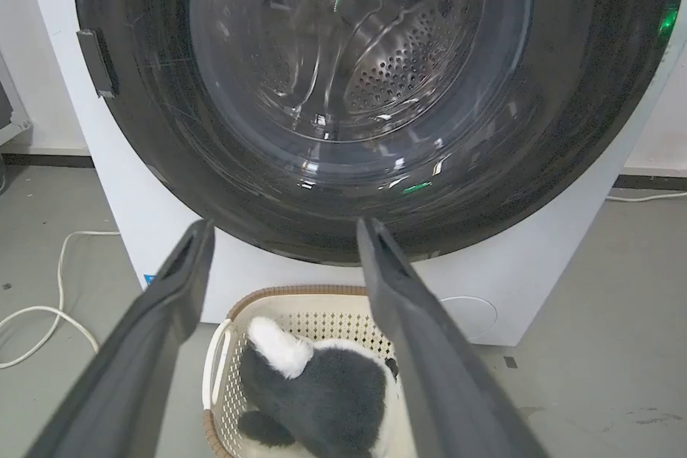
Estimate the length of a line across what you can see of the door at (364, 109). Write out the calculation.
True size ≈ 47.7 cm
Endpoints: (110, 109), (635, 109)
Size in pixels = 635 - 110 = 525 px
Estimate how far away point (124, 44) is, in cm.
33.0
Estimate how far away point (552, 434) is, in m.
0.490
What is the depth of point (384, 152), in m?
0.420
